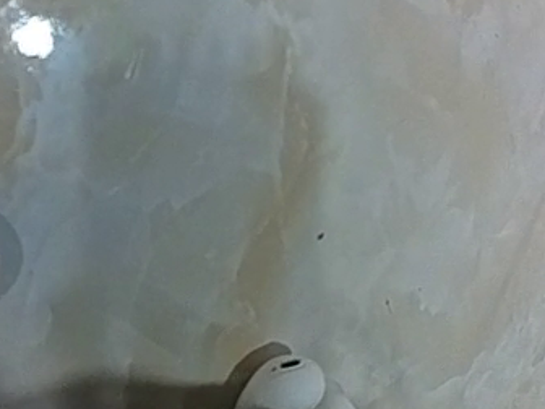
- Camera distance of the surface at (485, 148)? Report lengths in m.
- 0.126 m
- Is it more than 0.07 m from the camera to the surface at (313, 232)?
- yes
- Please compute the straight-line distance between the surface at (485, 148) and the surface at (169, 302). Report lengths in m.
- 0.083 m
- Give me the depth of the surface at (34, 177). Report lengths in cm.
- 7.1 cm
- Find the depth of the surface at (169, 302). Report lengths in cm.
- 8.8 cm
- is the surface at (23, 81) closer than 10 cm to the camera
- yes
